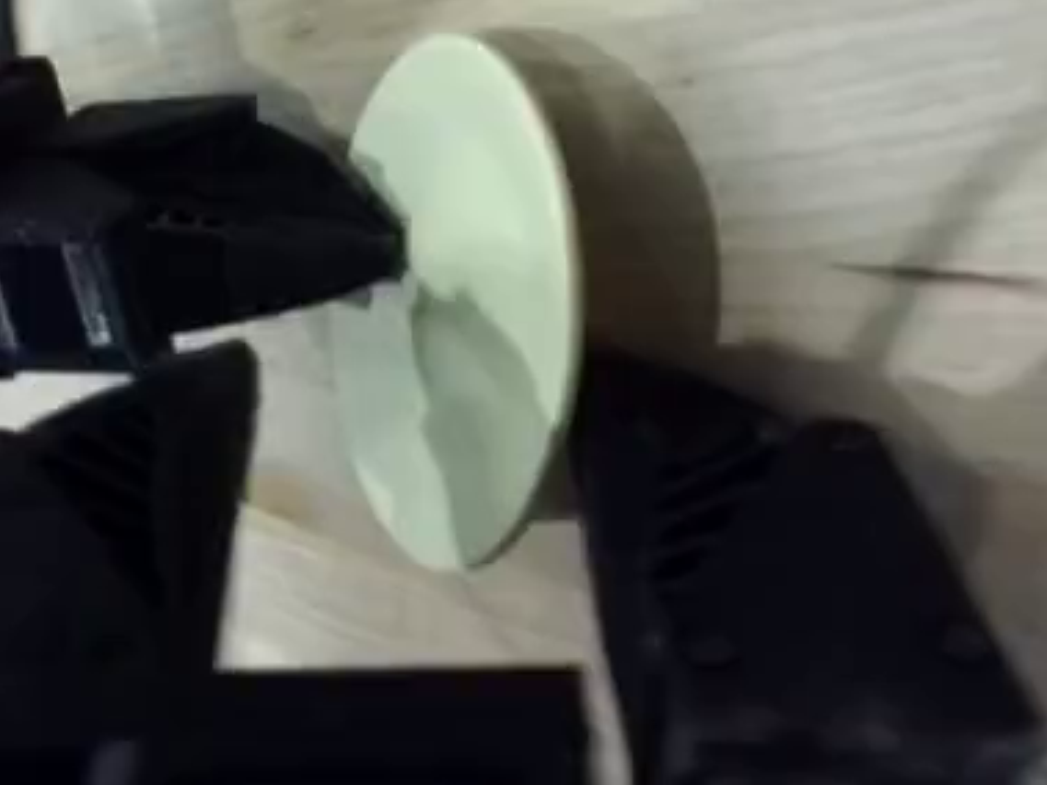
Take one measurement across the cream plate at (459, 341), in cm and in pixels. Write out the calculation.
Real size ≈ 11.1 cm
Edges: (455, 37), (455, 568)
Size in the image = 568 - 37 = 531 px
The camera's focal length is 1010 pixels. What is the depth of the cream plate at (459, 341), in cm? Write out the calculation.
Depth = focal length × real size / size in the image = 1010 × 11.1 / 531 = 21.1 cm
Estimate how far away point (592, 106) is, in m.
0.21
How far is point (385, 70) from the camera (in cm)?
25.6
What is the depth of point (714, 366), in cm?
19.7
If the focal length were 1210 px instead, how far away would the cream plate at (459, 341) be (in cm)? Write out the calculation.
Depth = focal length × real size / size in the image = 1210 × 11.1 / 531 = 25.3 cm
